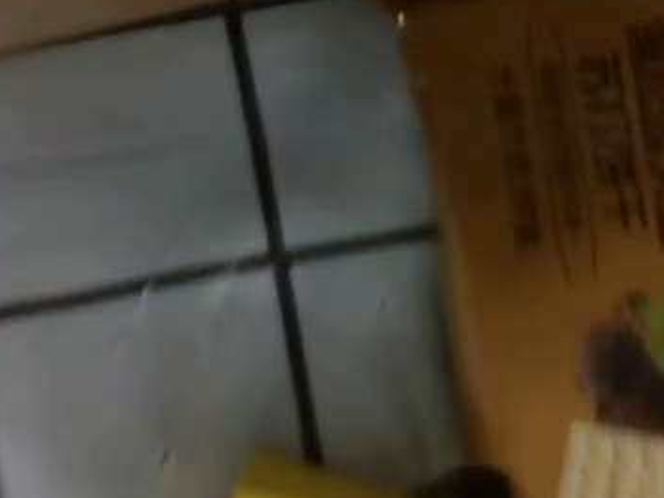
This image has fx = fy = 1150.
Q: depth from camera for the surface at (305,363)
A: In this image, the depth of the surface at (305,363) is roughly 181 millimeters.
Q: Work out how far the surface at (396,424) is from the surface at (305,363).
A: Straight-line distance, the surface at (396,424) to the surface at (305,363): 17 millimeters.
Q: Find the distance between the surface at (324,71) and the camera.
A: Along the camera's viewing axis, the surface at (324,71) is 183 millimeters out.
